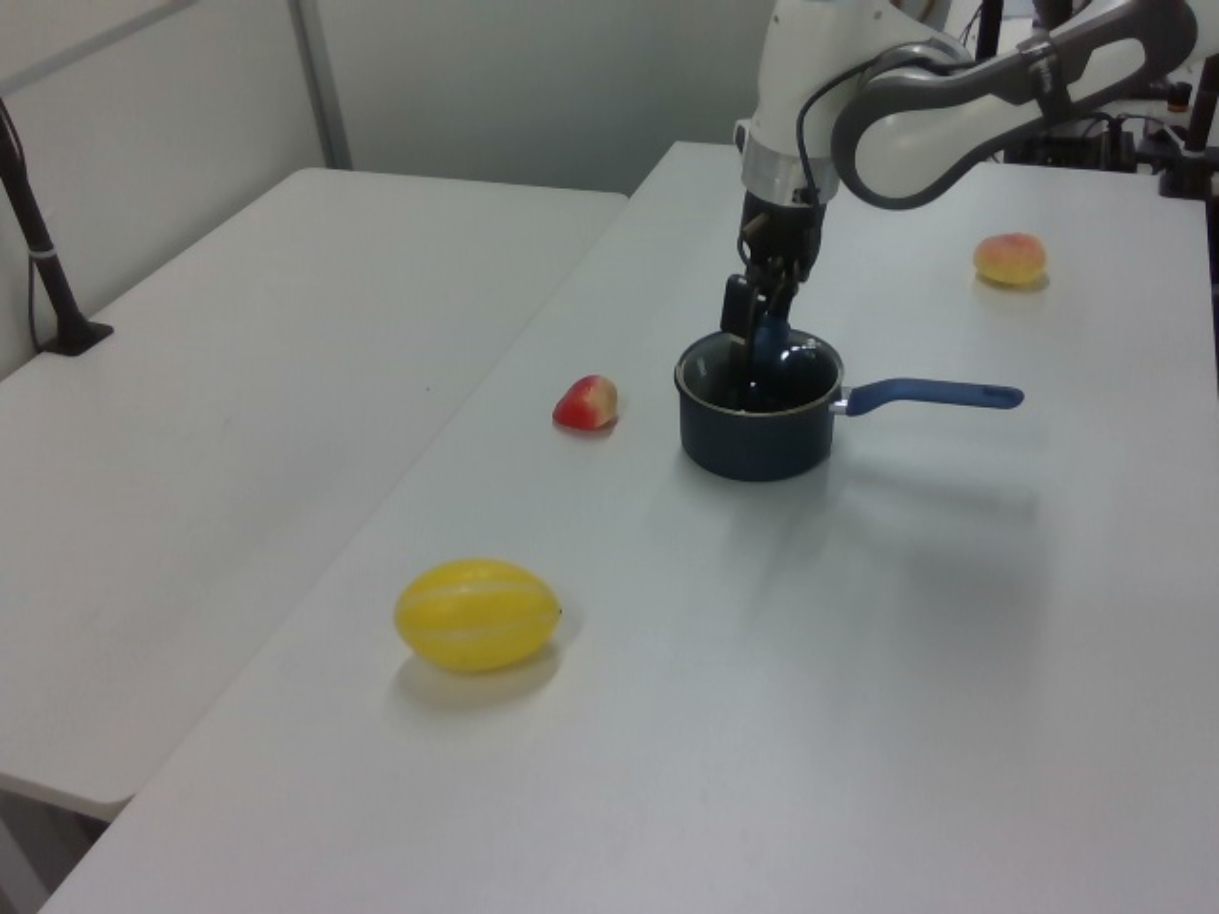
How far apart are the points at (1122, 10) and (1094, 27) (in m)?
0.02
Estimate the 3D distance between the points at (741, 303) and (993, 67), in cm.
30.8
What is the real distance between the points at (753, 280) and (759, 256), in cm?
2.8
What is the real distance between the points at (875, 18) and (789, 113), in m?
0.10
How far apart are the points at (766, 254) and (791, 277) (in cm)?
7.8
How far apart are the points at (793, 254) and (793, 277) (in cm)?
7.1
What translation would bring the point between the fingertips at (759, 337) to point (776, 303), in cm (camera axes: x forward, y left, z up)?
1.4, -1.9, 3.6
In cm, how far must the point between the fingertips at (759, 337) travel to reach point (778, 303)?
4.3
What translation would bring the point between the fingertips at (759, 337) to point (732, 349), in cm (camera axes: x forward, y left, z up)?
-4.2, 3.1, -1.5
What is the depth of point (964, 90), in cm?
84.5
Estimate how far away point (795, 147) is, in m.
0.98
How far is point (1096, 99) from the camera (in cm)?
83.2
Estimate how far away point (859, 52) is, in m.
0.94
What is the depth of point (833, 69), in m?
0.94
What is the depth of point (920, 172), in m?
0.88
